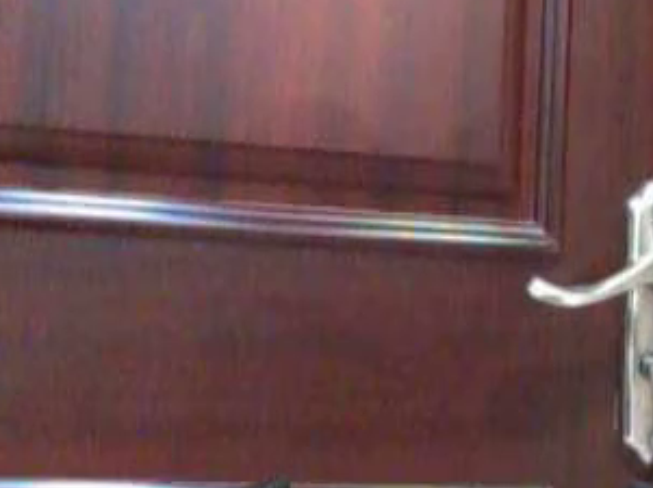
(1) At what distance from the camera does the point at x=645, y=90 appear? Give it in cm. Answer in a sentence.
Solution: Along the camera's viewing axis, the point at x=645, y=90 is 44.9 centimeters out.
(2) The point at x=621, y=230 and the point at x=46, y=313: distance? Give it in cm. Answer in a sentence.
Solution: The vector from the point at x=621, y=230 to the point at x=46, y=313 has a length of 36.6 centimeters.
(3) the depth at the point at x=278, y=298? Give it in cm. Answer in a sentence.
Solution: Looking through the camera, the point at x=278, y=298 is about 44.8 centimeters away.
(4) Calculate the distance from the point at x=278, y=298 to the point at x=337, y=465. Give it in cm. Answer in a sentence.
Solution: A string stretched from the point at x=278, y=298 to the point at x=337, y=465 would measure 8.8 centimeters.
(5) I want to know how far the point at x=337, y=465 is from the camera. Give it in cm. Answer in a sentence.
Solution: The scene depth at the point at x=337, y=465 is 44.8 centimeters.
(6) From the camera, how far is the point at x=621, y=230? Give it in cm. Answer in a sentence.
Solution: The distance from the camera to the point at x=621, y=230 is 44.9 centimeters.
